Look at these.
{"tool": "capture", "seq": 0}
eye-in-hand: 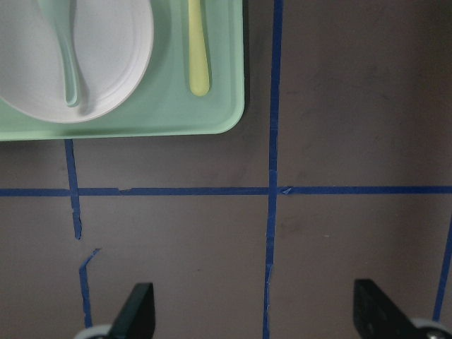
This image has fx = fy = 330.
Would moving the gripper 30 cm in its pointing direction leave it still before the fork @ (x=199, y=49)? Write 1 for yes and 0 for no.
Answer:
0
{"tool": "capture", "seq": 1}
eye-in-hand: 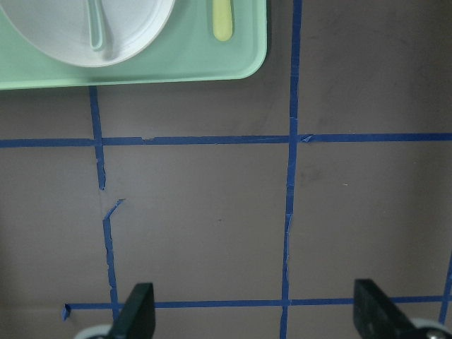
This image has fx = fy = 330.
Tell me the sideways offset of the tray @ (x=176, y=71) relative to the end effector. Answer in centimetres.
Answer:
left: 7.4
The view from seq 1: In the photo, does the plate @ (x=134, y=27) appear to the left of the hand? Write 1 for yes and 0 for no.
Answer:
1
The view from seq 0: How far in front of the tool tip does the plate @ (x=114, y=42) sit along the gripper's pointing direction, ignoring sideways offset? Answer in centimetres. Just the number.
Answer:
21.3
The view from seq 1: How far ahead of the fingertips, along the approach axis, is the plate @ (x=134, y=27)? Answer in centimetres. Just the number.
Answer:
22.8
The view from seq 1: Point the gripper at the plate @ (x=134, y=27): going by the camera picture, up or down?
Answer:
up
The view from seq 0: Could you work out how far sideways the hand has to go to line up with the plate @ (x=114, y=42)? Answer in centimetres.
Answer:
left: 13.7
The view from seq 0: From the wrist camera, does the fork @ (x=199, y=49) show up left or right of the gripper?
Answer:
left
